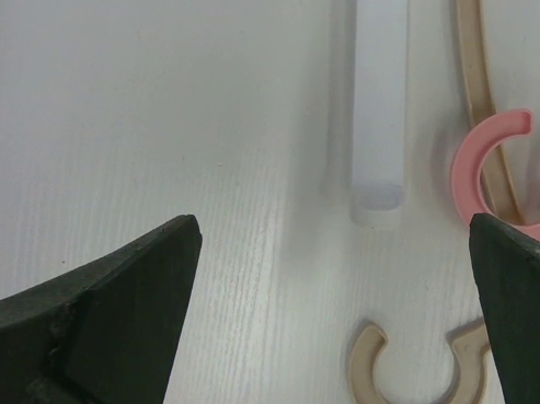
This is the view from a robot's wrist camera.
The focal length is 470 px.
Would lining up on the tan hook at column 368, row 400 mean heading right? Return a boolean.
true
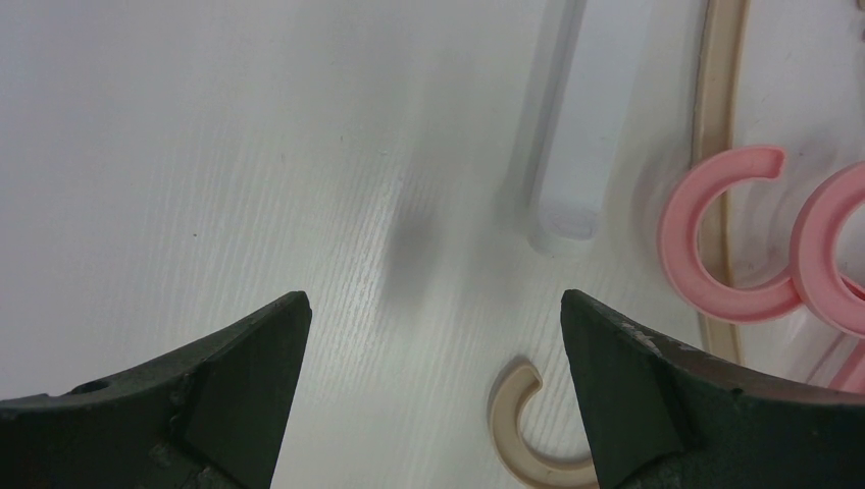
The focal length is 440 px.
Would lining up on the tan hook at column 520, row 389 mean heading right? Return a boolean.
true
